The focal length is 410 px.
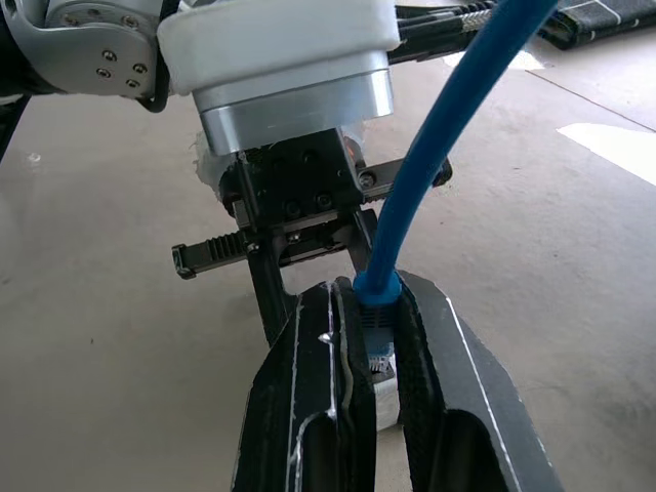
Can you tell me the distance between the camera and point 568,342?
15.2cm

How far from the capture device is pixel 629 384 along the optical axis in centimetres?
13.8

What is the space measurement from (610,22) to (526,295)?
1.044ft

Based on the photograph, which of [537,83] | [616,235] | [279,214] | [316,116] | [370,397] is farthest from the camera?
[537,83]

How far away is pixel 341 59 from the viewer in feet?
0.269

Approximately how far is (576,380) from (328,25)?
0.142m

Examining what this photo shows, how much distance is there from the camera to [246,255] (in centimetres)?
14.2

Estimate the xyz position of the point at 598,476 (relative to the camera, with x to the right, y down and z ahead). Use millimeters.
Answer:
(83, 70, 121)

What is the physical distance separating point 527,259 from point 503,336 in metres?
0.045

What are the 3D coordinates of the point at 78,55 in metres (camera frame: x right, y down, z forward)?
(-0.093, -0.072, 0.152)

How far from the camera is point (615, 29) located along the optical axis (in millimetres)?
345

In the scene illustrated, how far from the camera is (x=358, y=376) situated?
0.208 feet

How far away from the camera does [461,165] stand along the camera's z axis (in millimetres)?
242

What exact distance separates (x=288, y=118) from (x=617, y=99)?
29.8 cm

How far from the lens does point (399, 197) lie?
0.069 metres

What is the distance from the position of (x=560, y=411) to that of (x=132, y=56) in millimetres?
200

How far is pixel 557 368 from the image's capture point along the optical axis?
0.146 meters

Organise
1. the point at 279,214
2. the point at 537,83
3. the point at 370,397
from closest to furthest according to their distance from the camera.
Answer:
the point at 370,397 < the point at 279,214 < the point at 537,83

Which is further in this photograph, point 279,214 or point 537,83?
point 537,83

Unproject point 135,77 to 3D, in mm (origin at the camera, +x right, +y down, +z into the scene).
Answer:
(-73, -66, 157)

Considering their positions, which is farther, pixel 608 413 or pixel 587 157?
pixel 587 157

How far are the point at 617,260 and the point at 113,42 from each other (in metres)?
0.225
